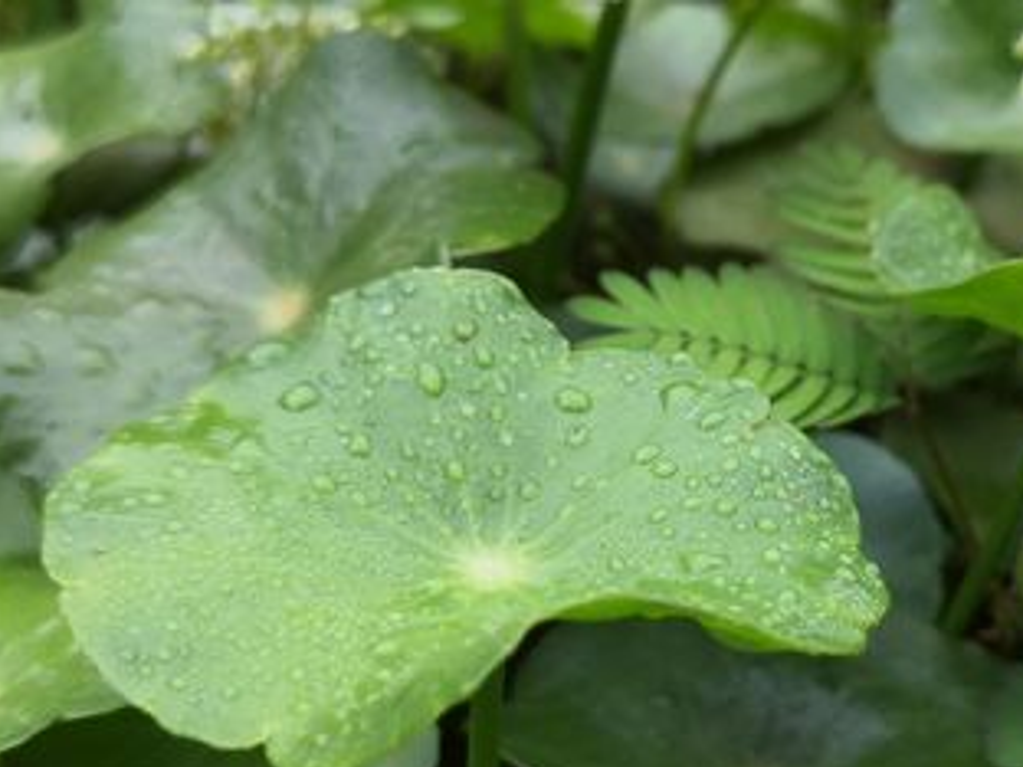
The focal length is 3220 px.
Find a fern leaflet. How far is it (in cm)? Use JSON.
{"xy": [749, 339], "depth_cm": 23.4}
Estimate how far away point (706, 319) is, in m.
0.234
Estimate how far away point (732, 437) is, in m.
0.204
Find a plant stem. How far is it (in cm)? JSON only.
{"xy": [1011, 509], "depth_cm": 23.1}
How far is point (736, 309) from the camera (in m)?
0.235
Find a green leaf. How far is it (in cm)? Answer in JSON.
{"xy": [434, 519], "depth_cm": 20.0}
